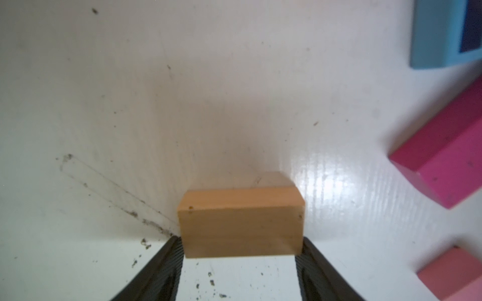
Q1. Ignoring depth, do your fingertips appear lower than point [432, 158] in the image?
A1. yes

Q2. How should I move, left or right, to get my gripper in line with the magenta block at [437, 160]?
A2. right

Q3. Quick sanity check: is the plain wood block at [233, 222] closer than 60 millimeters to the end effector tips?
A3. yes

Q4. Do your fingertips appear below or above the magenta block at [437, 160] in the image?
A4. below

